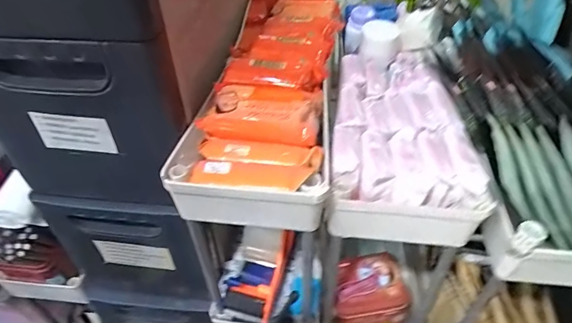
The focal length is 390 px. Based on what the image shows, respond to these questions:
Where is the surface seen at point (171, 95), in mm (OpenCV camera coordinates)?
(-96, -55, 324)

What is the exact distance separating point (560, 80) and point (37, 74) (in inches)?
19.17

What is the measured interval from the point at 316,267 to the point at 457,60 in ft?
0.983

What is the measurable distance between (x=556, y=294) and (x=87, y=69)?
0.536m

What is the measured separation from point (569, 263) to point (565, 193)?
2.29 inches

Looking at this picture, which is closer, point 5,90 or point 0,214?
point 5,90

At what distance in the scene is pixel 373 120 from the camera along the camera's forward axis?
39.3 cm

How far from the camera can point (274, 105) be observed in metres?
0.348

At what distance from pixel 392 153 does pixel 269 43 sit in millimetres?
185

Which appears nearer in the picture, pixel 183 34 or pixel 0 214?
pixel 183 34

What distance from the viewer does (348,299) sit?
1.572 ft

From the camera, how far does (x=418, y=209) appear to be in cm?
32.9

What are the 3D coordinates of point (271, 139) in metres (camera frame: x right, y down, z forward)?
(-0.012, -0.019, 0.340)

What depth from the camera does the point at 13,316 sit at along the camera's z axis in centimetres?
85.2

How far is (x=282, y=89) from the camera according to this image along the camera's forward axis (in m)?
0.366

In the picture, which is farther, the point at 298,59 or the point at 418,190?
the point at 298,59

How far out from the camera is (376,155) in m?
0.349

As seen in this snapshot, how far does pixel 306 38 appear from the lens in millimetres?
449

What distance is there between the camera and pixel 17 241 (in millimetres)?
494

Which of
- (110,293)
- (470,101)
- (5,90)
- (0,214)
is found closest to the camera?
(5,90)

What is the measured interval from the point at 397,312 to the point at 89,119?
0.407m

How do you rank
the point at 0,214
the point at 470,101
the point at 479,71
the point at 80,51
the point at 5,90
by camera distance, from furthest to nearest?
the point at 0,214
the point at 479,71
the point at 470,101
the point at 5,90
the point at 80,51

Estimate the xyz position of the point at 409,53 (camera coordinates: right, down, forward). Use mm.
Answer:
(160, -140, 503)
